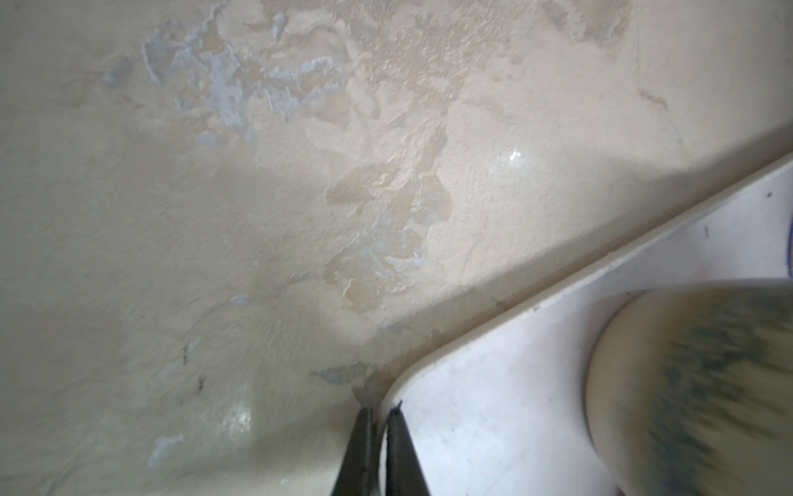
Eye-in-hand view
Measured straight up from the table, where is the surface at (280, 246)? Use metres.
Approx. 0.000 meters
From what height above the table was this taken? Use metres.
Approx. 0.105 meters
